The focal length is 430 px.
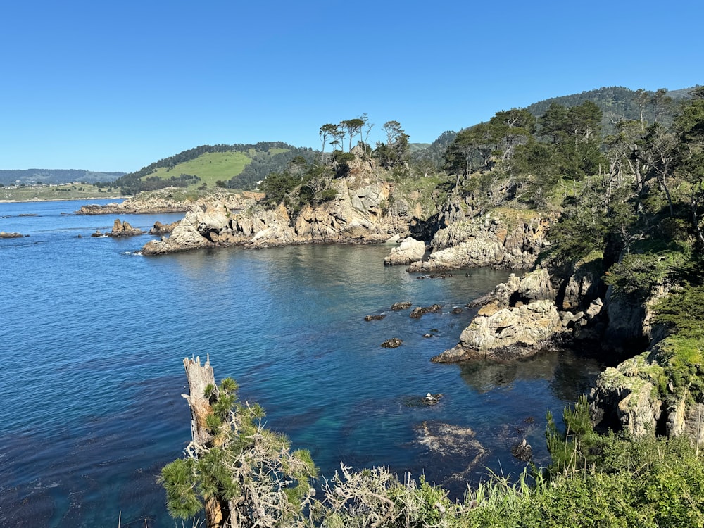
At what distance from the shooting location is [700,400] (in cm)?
2505

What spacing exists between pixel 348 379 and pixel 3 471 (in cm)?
2638

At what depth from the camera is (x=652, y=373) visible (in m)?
26.9

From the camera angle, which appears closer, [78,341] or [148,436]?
[148,436]

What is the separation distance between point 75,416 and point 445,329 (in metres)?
38.8

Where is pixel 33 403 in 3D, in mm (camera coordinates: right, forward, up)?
(-28173, 38000, -12359)

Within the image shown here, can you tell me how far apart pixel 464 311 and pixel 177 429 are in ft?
126

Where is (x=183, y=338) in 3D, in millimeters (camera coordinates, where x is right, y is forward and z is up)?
(-20650, 52625, -9183)

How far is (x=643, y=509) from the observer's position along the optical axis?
1320cm

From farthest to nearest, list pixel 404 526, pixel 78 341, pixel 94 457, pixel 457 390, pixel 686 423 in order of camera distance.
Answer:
pixel 78 341
pixel 457 390
pixel 94 457
pixel 686 423
pixel 404 526

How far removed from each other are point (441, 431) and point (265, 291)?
49264mm

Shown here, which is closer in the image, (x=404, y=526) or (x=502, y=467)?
(x=404, y=526)

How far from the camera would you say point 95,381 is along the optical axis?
41906 millimetres

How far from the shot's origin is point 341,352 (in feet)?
156

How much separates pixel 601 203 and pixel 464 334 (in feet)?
128

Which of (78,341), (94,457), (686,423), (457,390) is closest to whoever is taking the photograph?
(686,423)

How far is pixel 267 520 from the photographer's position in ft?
42.8

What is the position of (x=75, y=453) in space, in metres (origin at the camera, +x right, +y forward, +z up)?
(-19.96, 31.03, -13.70)

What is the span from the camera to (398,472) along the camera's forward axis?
2692 centimetres

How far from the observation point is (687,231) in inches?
1561

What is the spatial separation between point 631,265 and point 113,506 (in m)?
44.4

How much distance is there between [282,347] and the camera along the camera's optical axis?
50.0 metres
